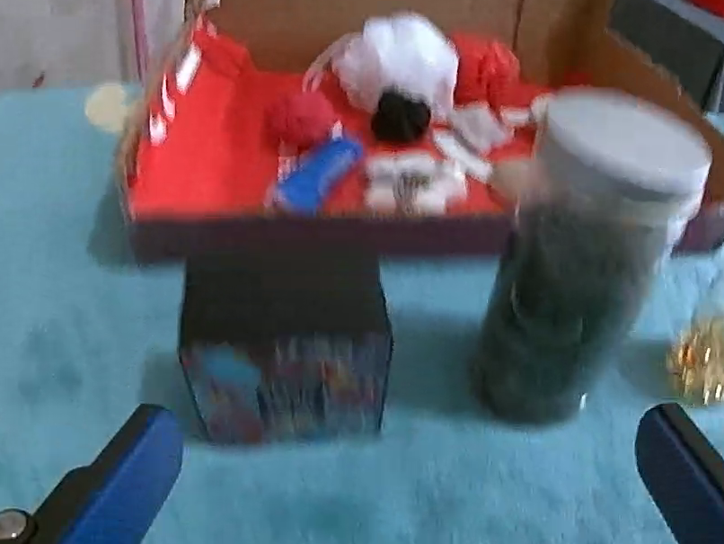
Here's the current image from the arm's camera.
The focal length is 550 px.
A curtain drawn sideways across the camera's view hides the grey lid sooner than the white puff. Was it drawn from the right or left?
right

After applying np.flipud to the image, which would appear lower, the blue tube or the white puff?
the white puff

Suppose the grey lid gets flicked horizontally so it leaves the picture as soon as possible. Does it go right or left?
right

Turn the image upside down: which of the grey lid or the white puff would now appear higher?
the grey lid

